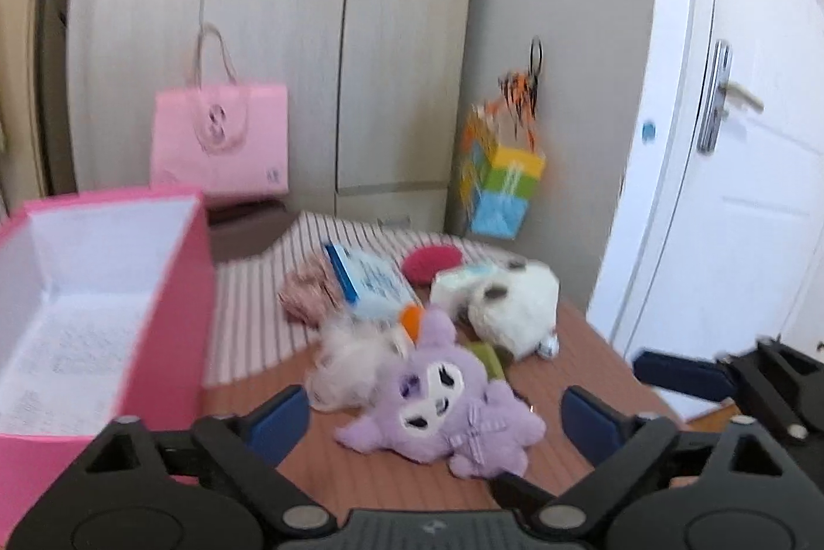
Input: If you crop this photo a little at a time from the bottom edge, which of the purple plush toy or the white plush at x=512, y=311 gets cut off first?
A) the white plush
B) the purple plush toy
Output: B
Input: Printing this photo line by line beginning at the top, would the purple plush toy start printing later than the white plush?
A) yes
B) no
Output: A
